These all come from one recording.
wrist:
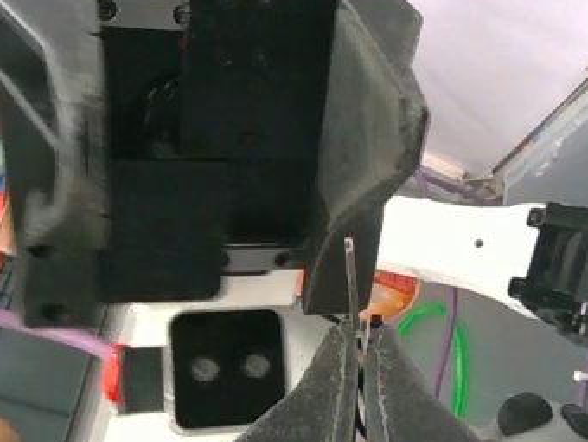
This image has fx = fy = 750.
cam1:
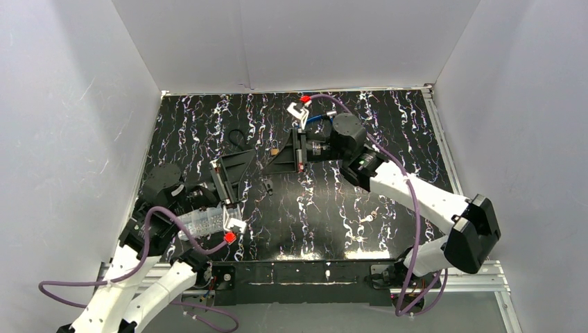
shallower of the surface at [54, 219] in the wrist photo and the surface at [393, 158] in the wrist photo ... The surface at [393, 158] in the wrist photo.
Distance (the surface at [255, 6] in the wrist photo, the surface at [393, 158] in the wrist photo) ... 72 millimeters.
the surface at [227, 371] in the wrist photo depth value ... 264 millimeters.
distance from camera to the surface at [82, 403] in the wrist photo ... 2203 millimeters.
